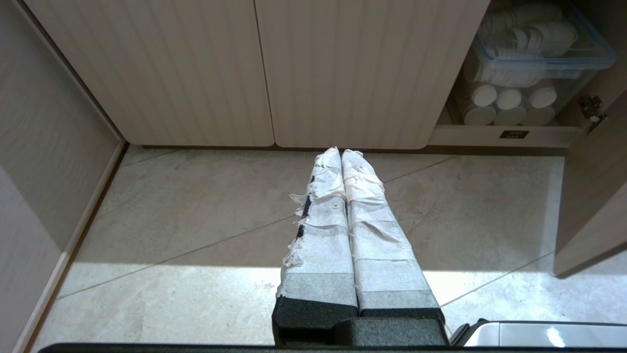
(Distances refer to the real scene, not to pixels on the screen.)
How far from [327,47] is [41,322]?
85.7 cm

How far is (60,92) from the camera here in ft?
2.417

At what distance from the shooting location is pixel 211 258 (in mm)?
786

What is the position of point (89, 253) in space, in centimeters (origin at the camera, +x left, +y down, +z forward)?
(56.1, 17.7, 79.2)

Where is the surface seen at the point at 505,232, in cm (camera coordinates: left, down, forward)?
(-49.6, 13.1, 82.7)

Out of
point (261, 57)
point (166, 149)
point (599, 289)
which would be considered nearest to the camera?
point (261, 57)

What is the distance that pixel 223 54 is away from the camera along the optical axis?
2.205 feet

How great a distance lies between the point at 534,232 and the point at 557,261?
0.272 feet

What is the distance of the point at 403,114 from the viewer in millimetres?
809

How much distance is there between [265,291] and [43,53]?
71.7cm

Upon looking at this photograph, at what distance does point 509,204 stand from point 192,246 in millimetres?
853

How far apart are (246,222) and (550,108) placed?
874 millimetres

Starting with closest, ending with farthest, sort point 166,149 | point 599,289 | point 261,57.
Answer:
1. point 261,57
2. point 599,289
3. point 166,149

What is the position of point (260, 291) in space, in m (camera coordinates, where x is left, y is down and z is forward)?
(0.125, 0.254, 0.742)

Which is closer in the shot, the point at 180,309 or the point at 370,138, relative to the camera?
the point at 180,309

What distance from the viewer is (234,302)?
2.387ft

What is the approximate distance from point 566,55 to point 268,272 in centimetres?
97.0

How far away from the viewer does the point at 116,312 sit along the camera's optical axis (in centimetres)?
71.4

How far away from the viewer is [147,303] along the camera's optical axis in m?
0.726

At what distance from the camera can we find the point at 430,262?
782mm

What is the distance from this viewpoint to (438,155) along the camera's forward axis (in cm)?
97.8

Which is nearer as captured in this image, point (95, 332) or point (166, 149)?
point (95, 332)

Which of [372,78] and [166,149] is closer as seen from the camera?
[372,78]
